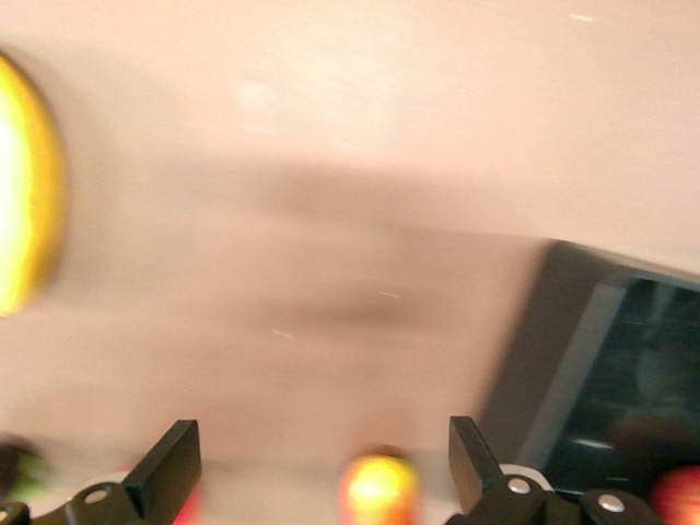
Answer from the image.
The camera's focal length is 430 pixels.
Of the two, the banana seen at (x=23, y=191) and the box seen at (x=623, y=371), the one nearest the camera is the banana.
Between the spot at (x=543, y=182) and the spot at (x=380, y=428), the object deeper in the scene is the spot at (x=380, y=428).
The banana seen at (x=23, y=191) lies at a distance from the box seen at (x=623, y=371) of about 46 cm.
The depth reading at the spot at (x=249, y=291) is 33 cm.
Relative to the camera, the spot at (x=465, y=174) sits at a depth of 30 cm.
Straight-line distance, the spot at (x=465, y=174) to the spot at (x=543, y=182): 6 cm.
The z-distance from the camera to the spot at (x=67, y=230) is 31 cm.
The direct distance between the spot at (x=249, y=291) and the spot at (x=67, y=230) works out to 14 cm.
